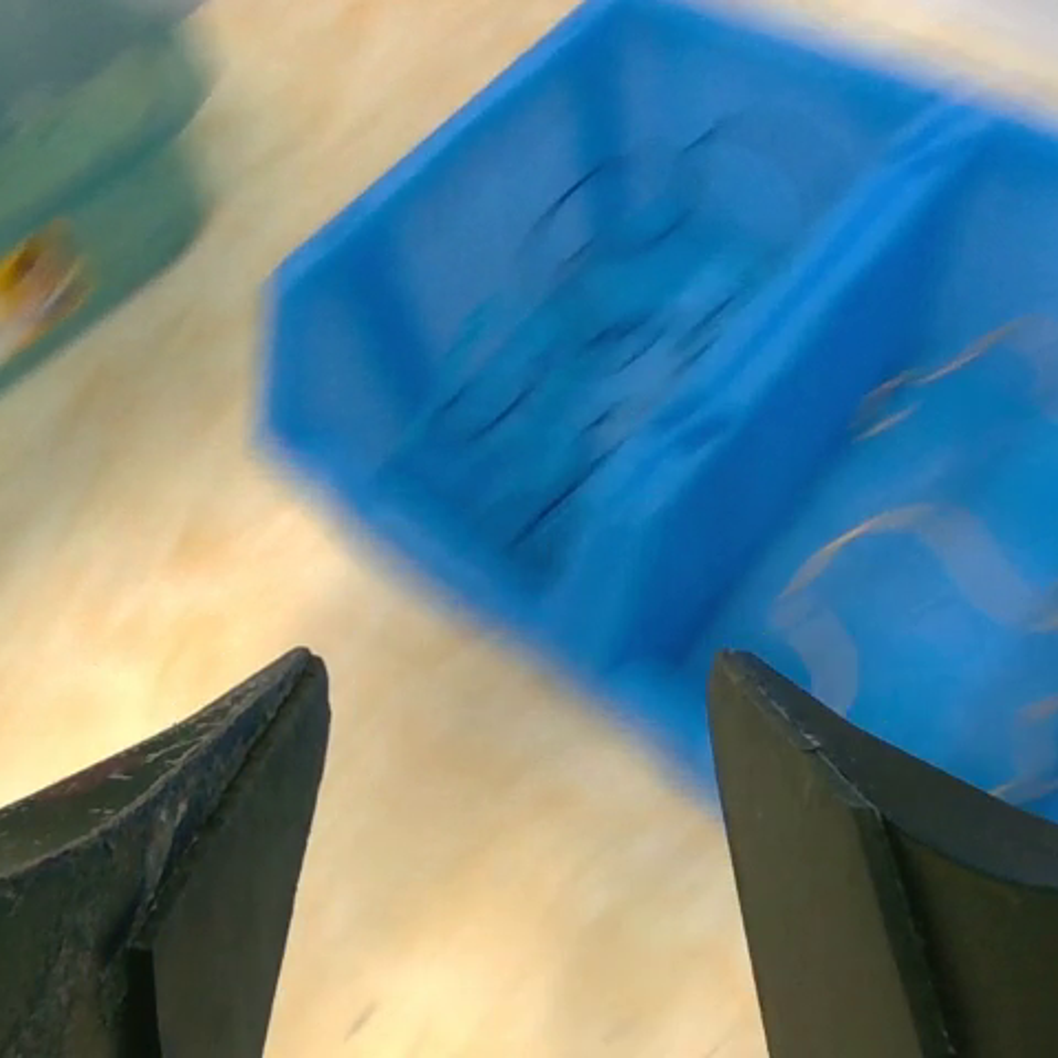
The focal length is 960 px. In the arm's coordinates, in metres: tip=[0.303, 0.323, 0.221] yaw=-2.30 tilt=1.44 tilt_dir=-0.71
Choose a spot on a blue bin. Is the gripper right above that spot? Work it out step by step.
Blue bin: at (790, 369)
Spot straight below the gripper: (597, 918)
Offset right in the image ≈ 0.067 m
Offset up in the image ≈ 0.127 m
Image right, in the arm's axes = (cos(yaw), sin(yaw)) = (cos(-2.30), sin(-2.30)) = (-0.666, -0.746)
Image up, in the arm's axes = (-sin(yaw), cos(yaw)) = (0.746, -0.666)
Move = offset right × image right + offset up × image up = 0.067 × (-0.666, -0.746) + 0.127 × (0.746, -0.666) = (0.050, -0.135) m
Target = tip + move = (0.303, 0.323) + (0.050, -0.135) = (0.353, 0.188) m
Length of the move = √(0.050² + (-0.135)²) = 0.144 m
Lined up (within 0.02 m)? 0.144 ≥ 0.02, so no
